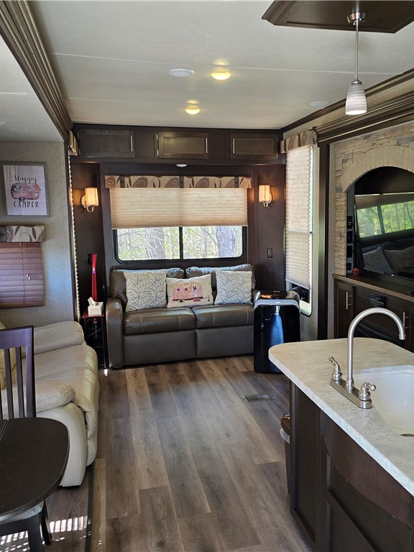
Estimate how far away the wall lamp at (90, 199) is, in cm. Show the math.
Edges: (89, 187), (89, 212)
Actual size ≈ 27.3 cm
Size in pixels = 212 − 187 = 25 px
Focal length ≈ 490 px
Depth = focal length × actual size / size in pixels = 490 × 27.3 / 25 = 535.1 cm
